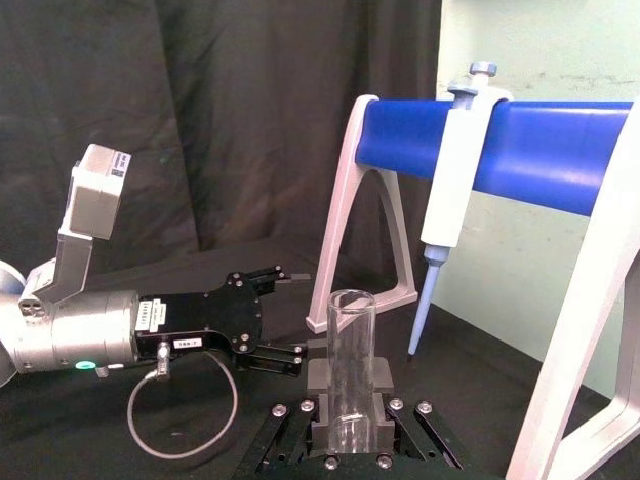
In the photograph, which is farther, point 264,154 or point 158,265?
point 264,154

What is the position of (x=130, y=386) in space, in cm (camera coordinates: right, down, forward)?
(-19.6, 15.2, 41.4)

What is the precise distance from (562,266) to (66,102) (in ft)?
2.764

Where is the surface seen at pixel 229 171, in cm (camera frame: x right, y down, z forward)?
(-17.1, -12.8, 75.9)

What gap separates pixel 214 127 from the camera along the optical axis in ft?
2.350

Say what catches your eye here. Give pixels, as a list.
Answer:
- test tube (349, 355)

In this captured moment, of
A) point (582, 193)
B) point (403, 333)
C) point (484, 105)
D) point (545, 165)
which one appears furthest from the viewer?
point (403, 333)

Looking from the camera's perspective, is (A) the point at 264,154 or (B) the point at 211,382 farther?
(A) the point at 264,154

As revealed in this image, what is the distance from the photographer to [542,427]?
0.263 m

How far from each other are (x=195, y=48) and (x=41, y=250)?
411 mm

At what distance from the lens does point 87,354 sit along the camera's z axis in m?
0.291

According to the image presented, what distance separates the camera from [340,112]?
0.805 meters

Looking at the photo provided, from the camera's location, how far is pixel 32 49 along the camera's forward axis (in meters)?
0.546

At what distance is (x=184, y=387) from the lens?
0.408m

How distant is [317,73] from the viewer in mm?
759

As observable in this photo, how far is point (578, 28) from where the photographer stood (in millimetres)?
599

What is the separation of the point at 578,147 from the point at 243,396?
351 mm

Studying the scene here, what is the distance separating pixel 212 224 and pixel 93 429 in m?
0.463
